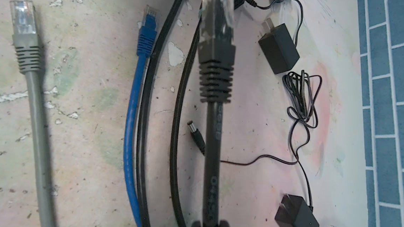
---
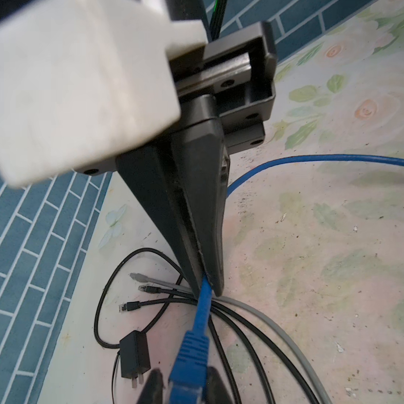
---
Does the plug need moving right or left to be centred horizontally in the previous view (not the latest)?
Left.
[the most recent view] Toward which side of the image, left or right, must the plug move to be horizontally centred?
Right.
